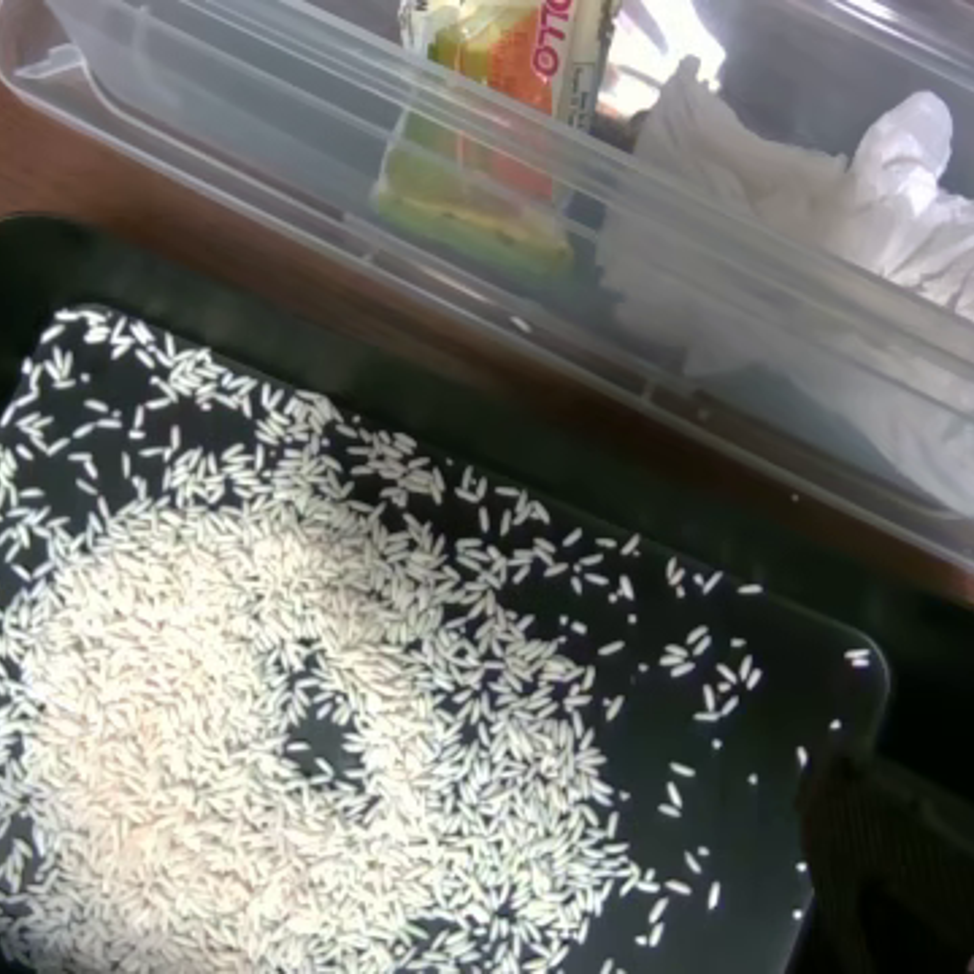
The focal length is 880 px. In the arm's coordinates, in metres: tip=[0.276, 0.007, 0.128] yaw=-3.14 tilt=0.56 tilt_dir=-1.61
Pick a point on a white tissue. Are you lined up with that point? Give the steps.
White tissue: pixel (959, 247)
Spot straight below the gripper: (365, 673)
Gap right in the image ≈ 0.140 m
Gap up in the image ≈ 0.105 m
Image right, in the arm's axes = (cos(yaw), sin(yaw)) = (cos(-3.14), sin(-3.14)) = (-1.000, -0.002)
Image up, in the arm's axes = (-sin(yaw), cos(yaw)) = (0.002, -1.000)
Move = gap right * image right + gap up * image up = 0.140 * (-1.000, -0.002) + 0.105 * (0.002, -1.000) = (-0.140, -0.105) m
Target = tip + move = (0.276, 0.007) + (-0.140, -0.105) = (0.136, -0.098) m
Distance to move = sqrt((-0.140)^2 + (-0.105)^2) = 0.175 m
Lined up (within 0.02 m)? 0.175 >= 0.02, so no
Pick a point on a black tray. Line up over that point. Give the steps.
Black tray: pixel (33, 266)
Spot straight below the gripper: (365, 673)
Gap right in the image ≈ -0.084 m
Gap up in the image ≈ 0.102 m
Image right, in the arm's axes = (cos(yaw), sin(yaw)) = (cos(-3.14), sin(-3.14)) = (-1.000, -0.002)
Image up, in the arm's axes = (-sin(yaw), cos(yaw)) = (0.002, -1.000)
Move = gap right * image right + gap up * image up = -0.084 * (-1.000, -0.002) + 0.102 * (0.002, -1.000) = (0.084, -0.102) m
Target = tip + move = (0.276, 0.007) + (0.084, -0.102) = (0.360, -0.095) m
Distance to move = sqrt(0.084^2 + (-0.102)^2) = 0.132 m
Lined up before moving (within 0.02 m)? 0.132 >= 0.02, so no
